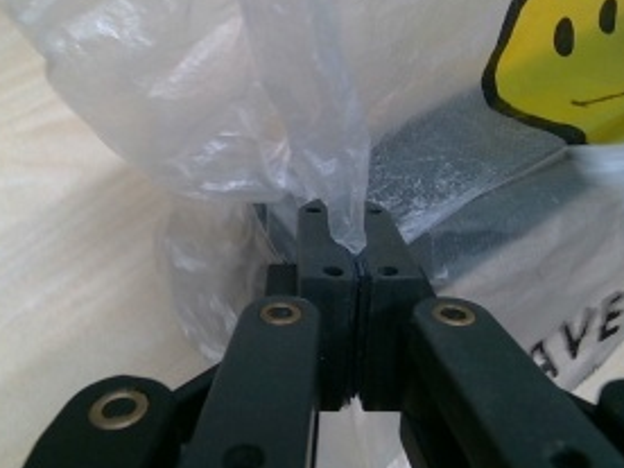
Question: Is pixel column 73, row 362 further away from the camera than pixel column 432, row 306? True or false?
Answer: true

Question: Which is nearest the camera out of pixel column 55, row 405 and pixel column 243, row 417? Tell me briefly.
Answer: Pixel column 243, row 417 is in front.

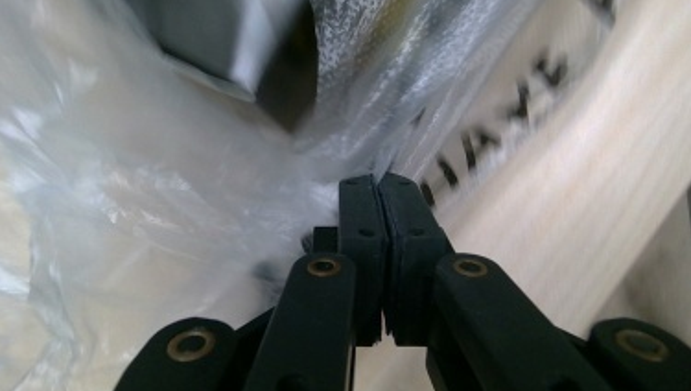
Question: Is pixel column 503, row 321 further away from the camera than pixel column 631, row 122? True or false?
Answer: false

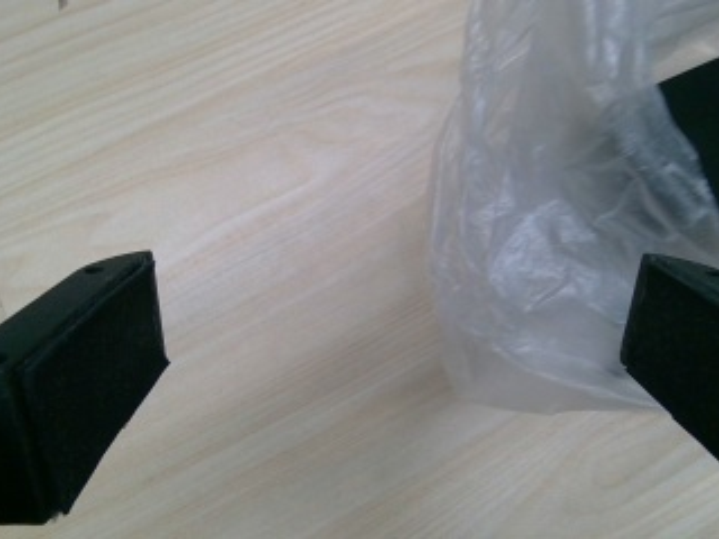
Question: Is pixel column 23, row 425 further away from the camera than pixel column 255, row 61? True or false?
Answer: false

